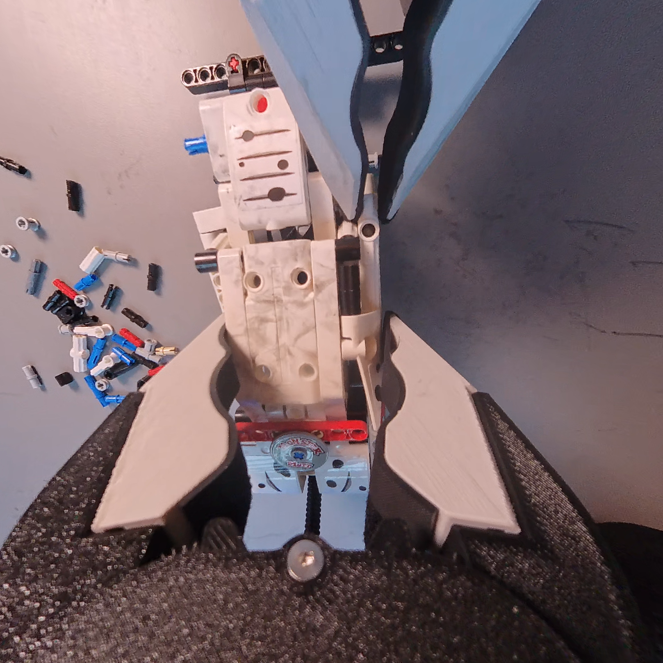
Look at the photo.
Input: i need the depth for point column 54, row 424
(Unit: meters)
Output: About 0.225 m.
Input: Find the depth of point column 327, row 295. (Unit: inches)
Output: About 4.4 in.
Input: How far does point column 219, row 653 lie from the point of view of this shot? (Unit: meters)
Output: About 0.039 m.
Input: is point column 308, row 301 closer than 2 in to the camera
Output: No
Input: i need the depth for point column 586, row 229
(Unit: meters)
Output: Close to 0.181 m.
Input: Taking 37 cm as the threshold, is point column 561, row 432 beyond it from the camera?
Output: No
